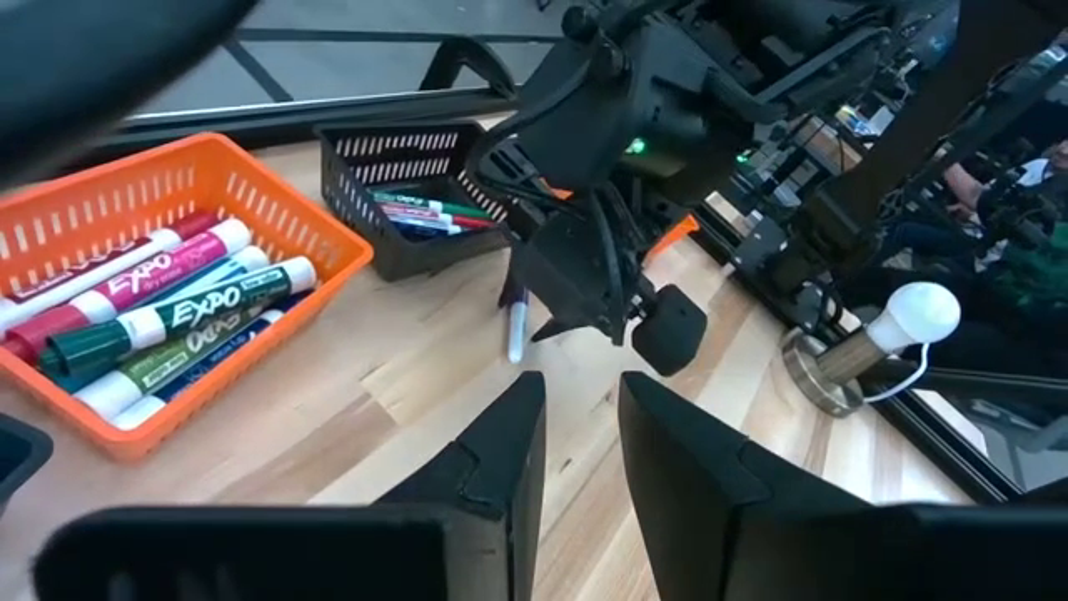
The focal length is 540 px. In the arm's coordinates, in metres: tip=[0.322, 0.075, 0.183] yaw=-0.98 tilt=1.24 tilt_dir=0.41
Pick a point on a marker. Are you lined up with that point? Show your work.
Marker: pixel (516, 328)
Spot straight below the gripper: below the image
Gap right in the image ~ 0.061 m
Gap up in the image ~ 0.213 m
Image right, in the arm's axes = (cos(yaw), sin(yaw)) = (cos(-0.98), sin(-0.98)) = (0.557, -0.830)
Image up, in the arm's axes = (-sin(yaw), cos(yaw)) = (0.830, 0.557)
Move = gap right * image right + gap up * image up = 0.061 * (0.557, -0.830) + 0.213 * (0.830, 0.557) = (0.211, 0.068) m
New position = tip + move = (0.322, 0.075) + (0.211, 0.068) = (0.533, 0.143) m
Distance to move = sqrt(0.211**2 + 0.068**2) = 0.222 m
Lined up (within 0.02 m)? 0.222 >= 0.02, so no
